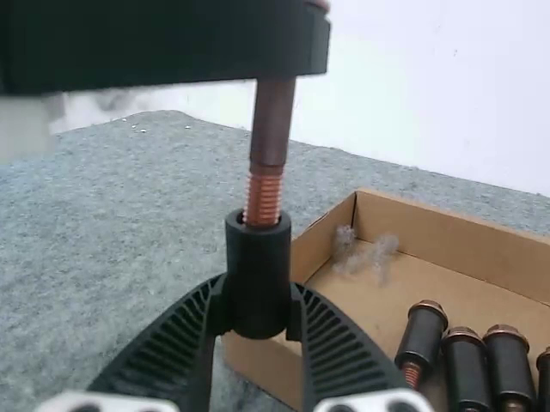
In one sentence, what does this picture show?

A gripper holds a black cylinder while a dark tool above it holds a copper-coloured threaded part at its opening, with an open cardboard box of similar black pieces on a grey surface nearby.

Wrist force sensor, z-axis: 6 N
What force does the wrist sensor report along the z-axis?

6 N

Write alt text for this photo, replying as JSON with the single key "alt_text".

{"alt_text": "Ribbed gripper fingers hold a black cylinder with a copper-coloured threaded part at its top, beside an open cardboard box of similar cylinders."}

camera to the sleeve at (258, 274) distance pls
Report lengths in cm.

10.7 centimeters.

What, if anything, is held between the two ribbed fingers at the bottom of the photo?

The fingers are holding a black cylindrical sleeve with a copper-coloured threaded part at its top.

